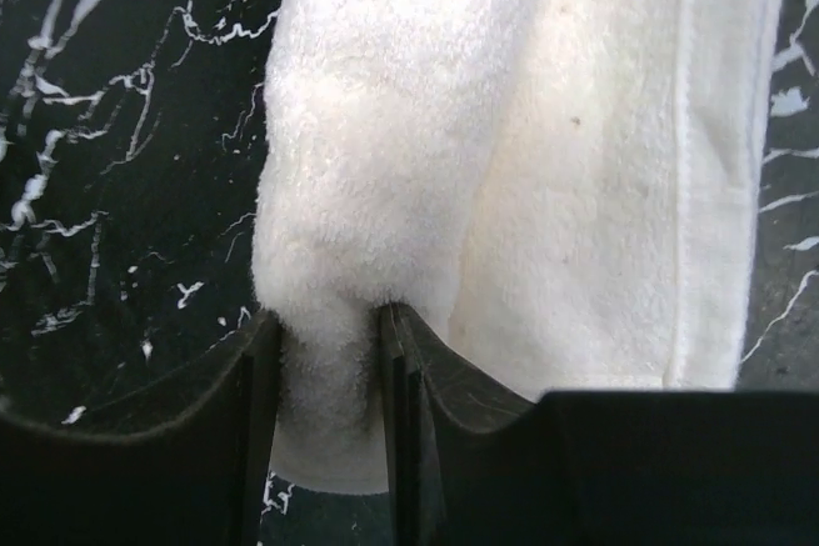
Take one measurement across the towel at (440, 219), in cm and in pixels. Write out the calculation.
Real size ≈ 12.8 cm
Endpoints: (255, 219), (755, 219)
Apparent size = 755 − 255 = 500 px
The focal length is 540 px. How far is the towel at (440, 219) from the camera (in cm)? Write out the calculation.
Depth = focal length × real size / apparent size = 540 × 12.8 / 500 = 13.8 cm
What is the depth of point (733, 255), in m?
0.136
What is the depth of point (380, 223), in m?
0.138
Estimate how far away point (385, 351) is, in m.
0.132
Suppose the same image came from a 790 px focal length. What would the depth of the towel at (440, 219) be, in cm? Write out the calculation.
Depth = focal length × real size / apparent size = 790 × 12.8 / 500 = 20.2 cm
